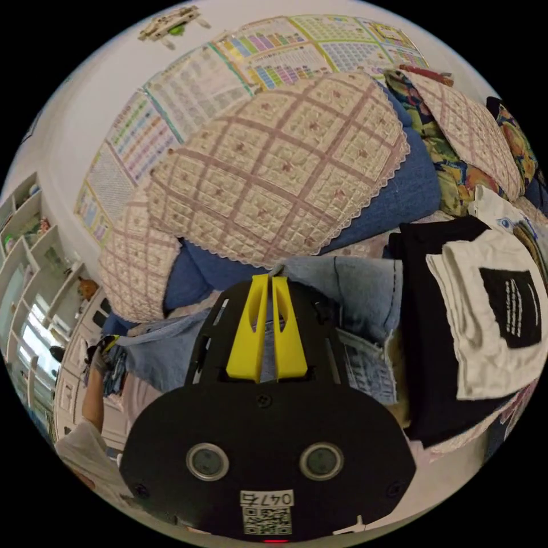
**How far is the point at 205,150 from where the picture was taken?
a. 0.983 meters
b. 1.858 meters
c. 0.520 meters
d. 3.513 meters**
c. 0.520 meters

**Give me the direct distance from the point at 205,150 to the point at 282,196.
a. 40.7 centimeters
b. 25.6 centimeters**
a. 40.7 centimeters

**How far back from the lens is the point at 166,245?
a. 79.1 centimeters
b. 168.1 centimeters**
a. 79.1 centimeters

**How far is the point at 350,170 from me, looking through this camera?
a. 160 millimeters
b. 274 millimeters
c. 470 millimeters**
c. 470 millimeters

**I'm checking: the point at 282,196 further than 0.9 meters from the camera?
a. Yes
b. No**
b. No

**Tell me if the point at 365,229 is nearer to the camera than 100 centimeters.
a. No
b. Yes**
b. Yes

